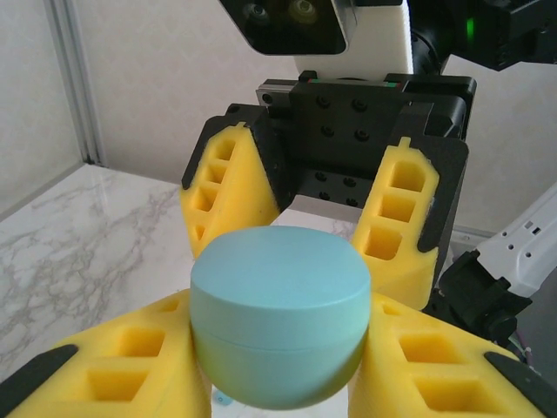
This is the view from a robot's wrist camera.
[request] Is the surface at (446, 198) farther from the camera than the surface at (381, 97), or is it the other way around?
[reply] It would be the surface at (381, 97).
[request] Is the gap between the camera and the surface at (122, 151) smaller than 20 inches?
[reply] no
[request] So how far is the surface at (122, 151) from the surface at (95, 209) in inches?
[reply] My estimate is 8.6 inches.
